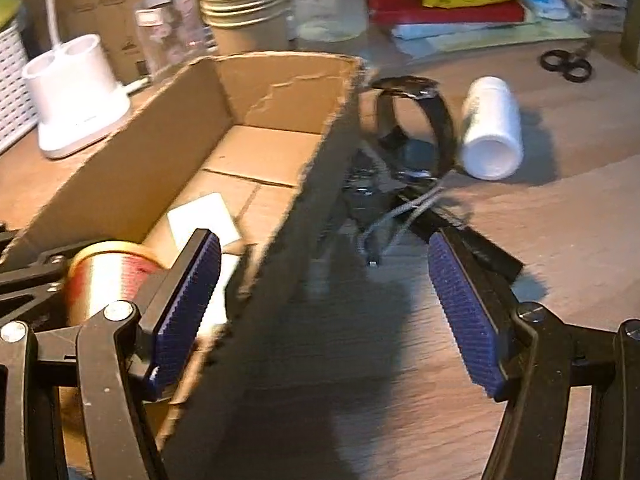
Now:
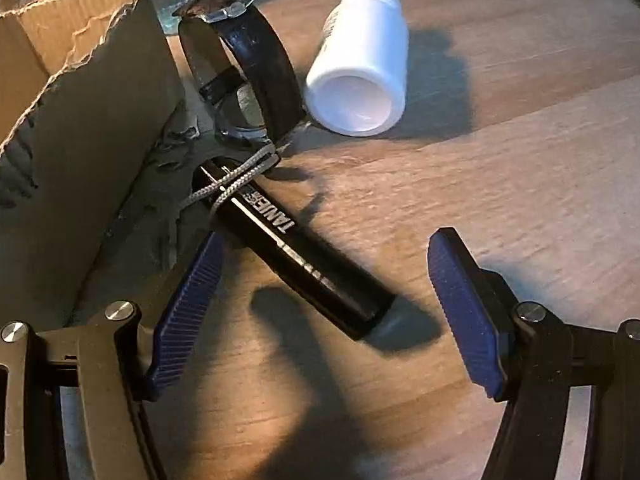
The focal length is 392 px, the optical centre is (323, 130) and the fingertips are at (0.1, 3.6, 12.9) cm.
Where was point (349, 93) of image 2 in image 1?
[490, 151]
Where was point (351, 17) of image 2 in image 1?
[490, 101]
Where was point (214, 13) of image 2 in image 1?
[417, 93]
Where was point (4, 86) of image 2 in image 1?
[198, 115]
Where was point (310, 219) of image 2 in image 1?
[463, 229]
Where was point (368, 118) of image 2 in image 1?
[498, 168]
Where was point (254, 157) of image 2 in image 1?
[434, 189]
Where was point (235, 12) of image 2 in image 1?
[429, 94]
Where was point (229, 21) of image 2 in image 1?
[426, 100]
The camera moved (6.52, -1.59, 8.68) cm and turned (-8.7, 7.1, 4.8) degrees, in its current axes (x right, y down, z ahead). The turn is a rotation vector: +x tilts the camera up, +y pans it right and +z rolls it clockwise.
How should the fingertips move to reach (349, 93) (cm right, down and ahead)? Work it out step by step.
In image 1: (490, 151)
Lens distortion: too large to triangulate
Depth ≈ 15.7 cm
Right of the camera = (x - centre x) * depth / focal length = (349 - 323) * 15.7 / 392 = 1.0 cm
Down from the camera = (y - centre y) * depth / focal length = (93 - 130) * 15.7 / 392 = -1.5 cm
Offset = (right, down, depth) - fingertips = (1.0, -1.5, 15.7) - (0.1, 3.6, 12.9) = (0.9, -5.1, 2.8) cm
Would the fingertips close on that exact spot? no
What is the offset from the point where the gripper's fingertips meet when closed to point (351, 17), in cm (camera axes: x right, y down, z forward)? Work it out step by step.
In image 1: (490, 101)
Lens distortion: too large to triangulate
Depth ≈ 16.9 cm
Right of the camera = (x - centre x) * depth / focal length = (351 - 323) * 16.9 / 392 = 1.2 cm
Down from the camera = (y - centre y) * depth / focal length = (17 - 130) * 16.9 / 392 = -4.9 cm
Offset = (right, down, depth) - fingertips = (1.2, -4.9, 16.9) - (0.1, 3.6, 12.9) = (1.1, -8.5, 4.0) cm
Would the fingertips close on that exact spot? no
